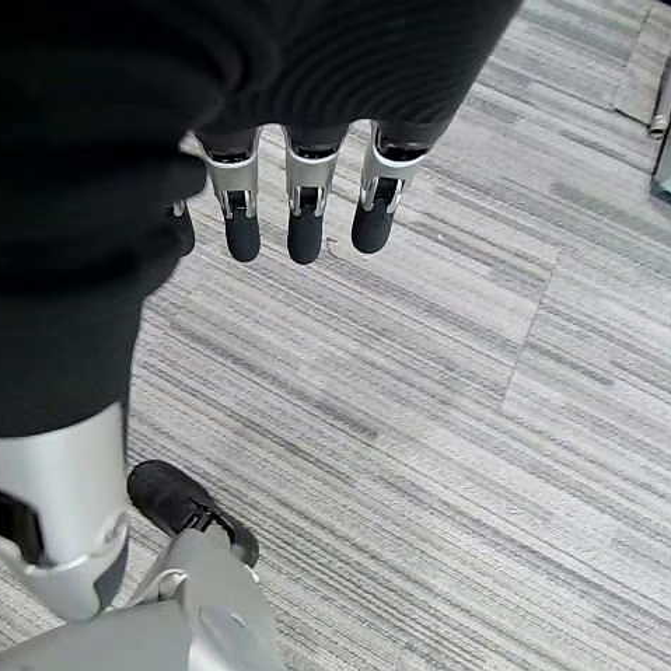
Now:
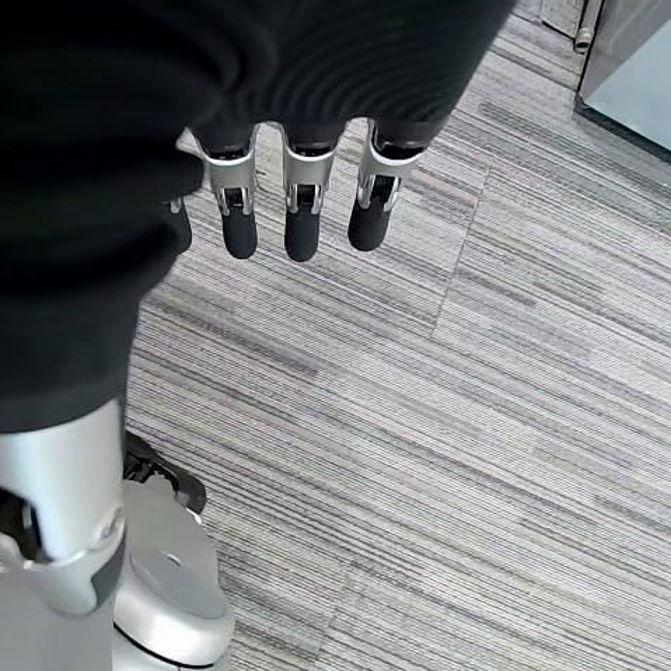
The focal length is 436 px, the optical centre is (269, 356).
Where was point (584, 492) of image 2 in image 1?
[668, 594]
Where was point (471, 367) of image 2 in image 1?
[542, 445]
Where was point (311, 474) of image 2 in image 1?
[367, 541]
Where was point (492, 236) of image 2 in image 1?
[565, 311]
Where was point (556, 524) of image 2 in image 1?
[636, 627]
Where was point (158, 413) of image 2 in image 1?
[219, 462]
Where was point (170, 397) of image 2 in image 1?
[231, 446]
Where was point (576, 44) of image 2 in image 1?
[651, 130]
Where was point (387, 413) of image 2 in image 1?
[450, 486]
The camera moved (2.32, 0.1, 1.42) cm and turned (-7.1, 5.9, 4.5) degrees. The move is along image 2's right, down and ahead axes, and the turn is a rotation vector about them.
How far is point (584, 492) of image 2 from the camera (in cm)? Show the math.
Same point in image 1: (668, 594)
Lens distortion: too large to triangulate
Depth by eye ≈ 57.2 cm
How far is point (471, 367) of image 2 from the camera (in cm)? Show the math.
Same point in image 1: (542, 445)
Lens distortion: small
Corrected for the turn = (542, 445) rotated by (7.1, -5.9, -4.5) degrees = (483, 368)
Disparity in x = 483 - 471 = 12 px
Pixels from centre = 483 - 269 = 214 px
Depth = (focal length · move right - pixels from centre · move ahead) / disparity = (436 · 2.32 - 214 · 1.42) / 12 = (1011.52 - 303.88) / 12 = 707.64 / 12 = 59.0 cm
